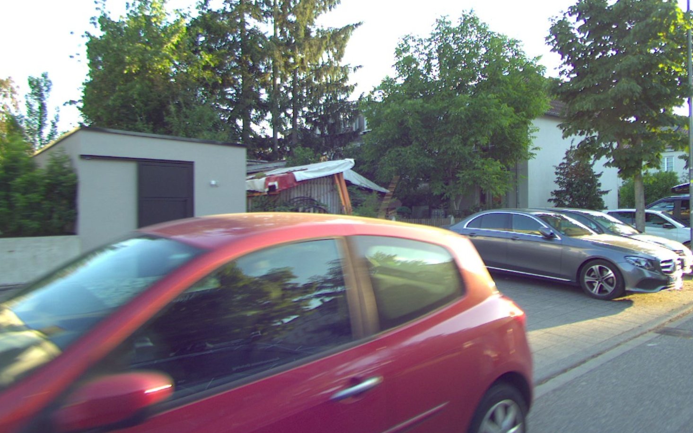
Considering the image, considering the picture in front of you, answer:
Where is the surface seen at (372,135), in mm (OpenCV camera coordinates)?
(1069, -3292, 19751)

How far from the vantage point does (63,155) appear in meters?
8.42

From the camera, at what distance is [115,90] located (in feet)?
61.6

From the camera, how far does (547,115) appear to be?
75.4ft

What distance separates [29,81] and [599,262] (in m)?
18.3

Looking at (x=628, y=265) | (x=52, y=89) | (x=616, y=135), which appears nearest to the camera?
(x=628, y=265)

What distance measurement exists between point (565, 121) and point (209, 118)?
12656 millimetres

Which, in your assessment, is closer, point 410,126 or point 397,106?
point 397,106

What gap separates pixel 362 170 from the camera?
68.7 ft

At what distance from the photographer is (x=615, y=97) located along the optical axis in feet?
36.9

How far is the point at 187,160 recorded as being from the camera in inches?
374

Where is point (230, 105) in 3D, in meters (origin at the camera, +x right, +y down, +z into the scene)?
(-6.16, -5.69, 24.67)

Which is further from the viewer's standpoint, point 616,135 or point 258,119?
point 258,119

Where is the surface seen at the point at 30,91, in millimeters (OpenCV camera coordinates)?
(-10939, -4151, 16005)

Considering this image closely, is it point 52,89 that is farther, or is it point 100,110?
point 100,110

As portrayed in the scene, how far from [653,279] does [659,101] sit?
6744 millimetres

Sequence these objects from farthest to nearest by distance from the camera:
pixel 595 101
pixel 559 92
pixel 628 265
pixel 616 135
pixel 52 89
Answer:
1. pixel 52 89
2. pixel 559 92
3. pixel 616 135
4. pixel 595 101
5. pixel 628 265

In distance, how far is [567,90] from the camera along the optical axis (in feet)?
41.6

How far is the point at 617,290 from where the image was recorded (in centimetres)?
783

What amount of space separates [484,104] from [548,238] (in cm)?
941

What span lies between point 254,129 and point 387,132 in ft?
37.4

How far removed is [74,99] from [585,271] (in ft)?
71.0

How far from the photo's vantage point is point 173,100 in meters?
18.6
